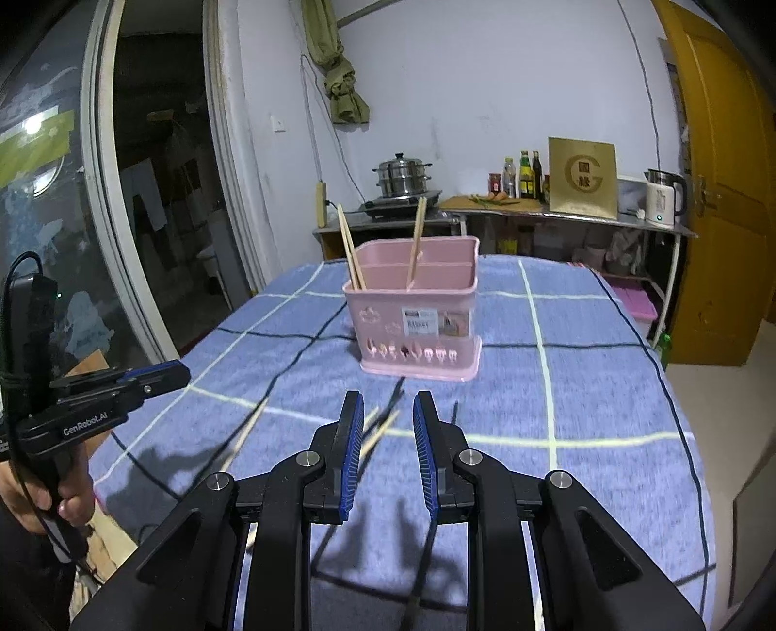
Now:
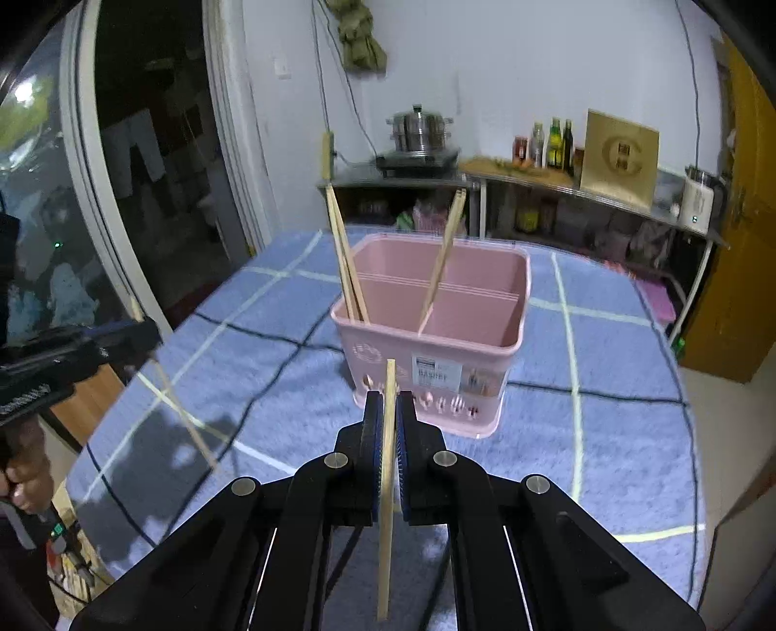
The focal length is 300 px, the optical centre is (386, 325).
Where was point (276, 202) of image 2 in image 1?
[277, 247]
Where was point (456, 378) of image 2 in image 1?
[434, 323]
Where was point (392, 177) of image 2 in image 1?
[380, 221]
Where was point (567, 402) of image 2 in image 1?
[533, 352]
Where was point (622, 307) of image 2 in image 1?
[581, 290]
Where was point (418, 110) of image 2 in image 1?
[400, 157]
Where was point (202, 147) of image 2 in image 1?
[200, 201]
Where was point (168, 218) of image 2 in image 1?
[169, 269]
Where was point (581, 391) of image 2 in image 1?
[545, 344]
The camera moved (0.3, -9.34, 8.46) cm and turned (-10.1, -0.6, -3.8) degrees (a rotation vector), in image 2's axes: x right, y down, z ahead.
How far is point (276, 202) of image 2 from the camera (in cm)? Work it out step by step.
Match in image 1: (277, 247)
Lens distortion: too large to triangulate
Depth ~ 112.0 cm
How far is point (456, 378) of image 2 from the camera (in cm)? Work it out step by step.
Match in image 1: (434, 323)
Lens distortion: small
Without the rotation = (434, 323) rotated by (10.1, 0.6, 3.8) degrees = (440, 273)
Parallax in y = 273 - 378 = -105 px
Pixels from centre = 273 - 325 = -52 px
Depth = (focal length * move down - pixels from centre * move ahead) / parallax = (300 * (-9.34) - (-52) * 8.46) / (-105) = (-2802 - (-439.92)) / (-105) = -2362.08 / (-105) = 22.5 cm
